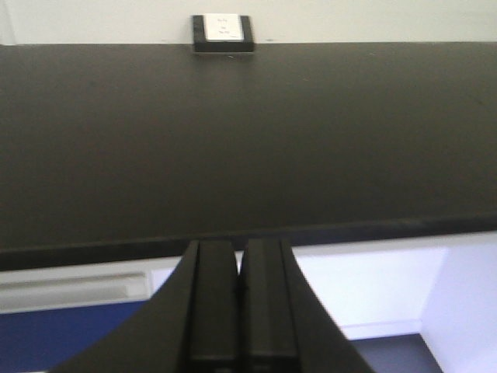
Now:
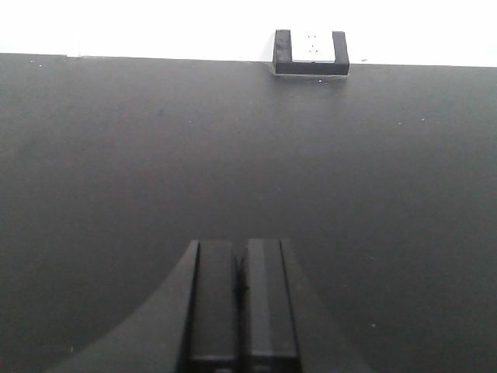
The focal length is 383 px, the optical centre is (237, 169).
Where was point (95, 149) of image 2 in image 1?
[37, 111]
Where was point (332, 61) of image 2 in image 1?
[241, 39]
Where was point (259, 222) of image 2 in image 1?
[172, 148]
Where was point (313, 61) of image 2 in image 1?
[225, 41]
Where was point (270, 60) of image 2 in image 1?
[189, 42]
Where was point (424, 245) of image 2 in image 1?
[287, 152]
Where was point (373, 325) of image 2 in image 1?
[243, 192]
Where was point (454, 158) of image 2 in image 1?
[323, 103]
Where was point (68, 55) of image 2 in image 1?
[5, 44]
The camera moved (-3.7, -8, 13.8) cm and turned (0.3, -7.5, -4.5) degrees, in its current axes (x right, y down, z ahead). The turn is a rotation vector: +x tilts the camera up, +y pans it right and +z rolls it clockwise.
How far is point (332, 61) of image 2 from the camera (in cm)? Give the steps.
Same point in image 1: (241, 39)
Lens distortion: small
Corrected for the turn = (241, 39) rotated by (-0.3, 7.5, 4.5) degrees = (302, 42)
Shift in x = 302 - 332 = -30 px
Pixels from centre = 302 - 237 = 65 px
Depth = (focal length * move right - pixels from centre * move ahead) / shift = (383 * (-3.7) - 65 * 13.8) / (-30) = (-1417.1 - 897) / (-30) = -2314.1 / (-30) = 77.1 cm
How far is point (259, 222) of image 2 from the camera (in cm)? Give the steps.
Same point in image 1: (172, 148)
Lens distortion: small
Corrected for the turn = (172, 148) rotated by (-0.3, 7.5, 4.5) degrees = (224, 147)
Shift in y = 147 - 222 = -75 px
Pixels from centre = 147 - 169 = -22 px
Depth = (focal length * move down - pixels from centre * move ahead) / shift = (383 * (-8) - (-22) * 13.8) / (-75) = (-3064 - (-303.6)) / (-75) = -2760.4 / (-75) = 36.8 cm
